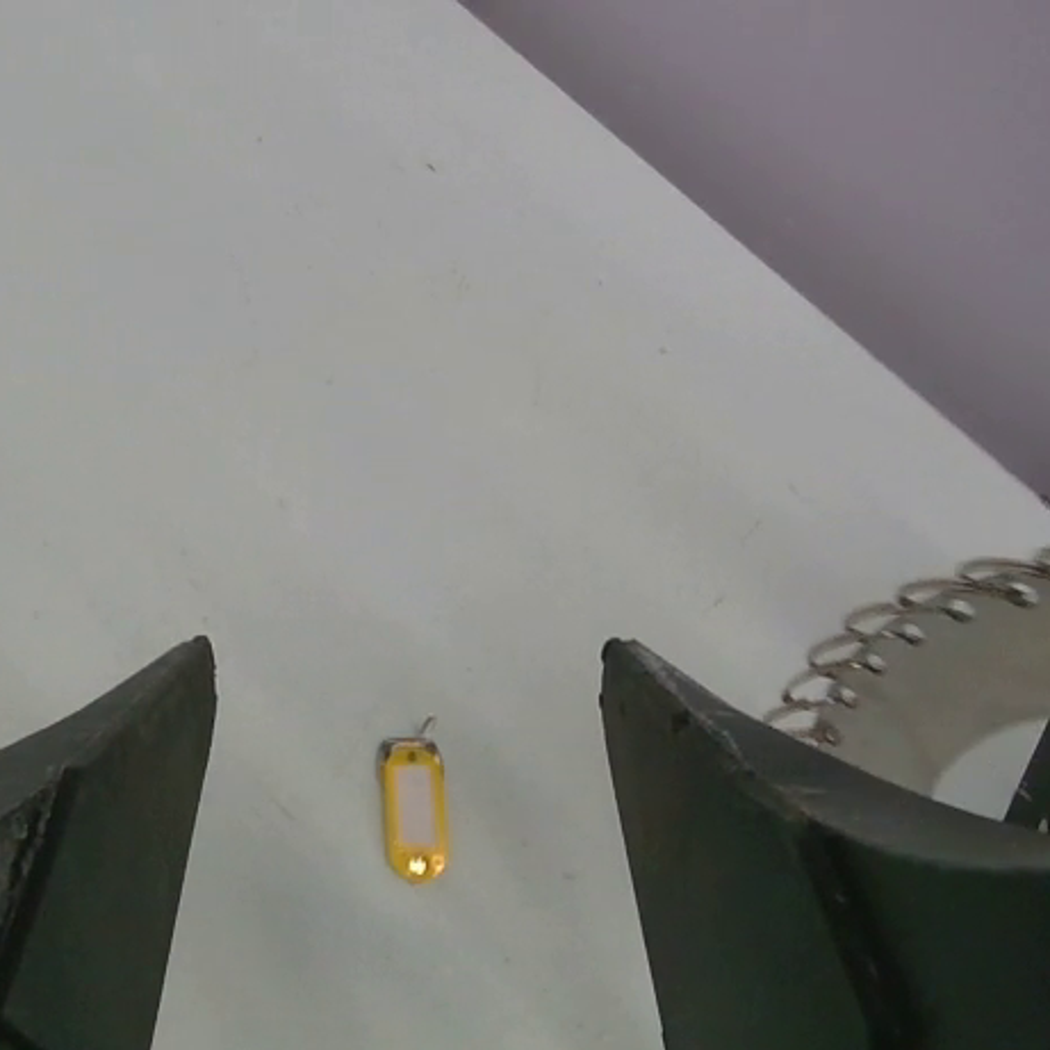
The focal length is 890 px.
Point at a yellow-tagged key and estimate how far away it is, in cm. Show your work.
Pixel: (413, 811)
Edge pixels: (409, 739), (418, 883)
Size in the image = sqrt((418 - 409)^2 + (883 - 739)^2) = 144 px
Actual size: about 5.2 cm
Distance = focal length * actual size / size in the image = 890 * 5.2 / 144 = 32.1 cm
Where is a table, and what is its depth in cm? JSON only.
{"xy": [23, 274], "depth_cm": 40.6}
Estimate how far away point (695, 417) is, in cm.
49.9
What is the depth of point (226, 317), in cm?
43.1
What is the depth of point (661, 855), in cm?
11.6
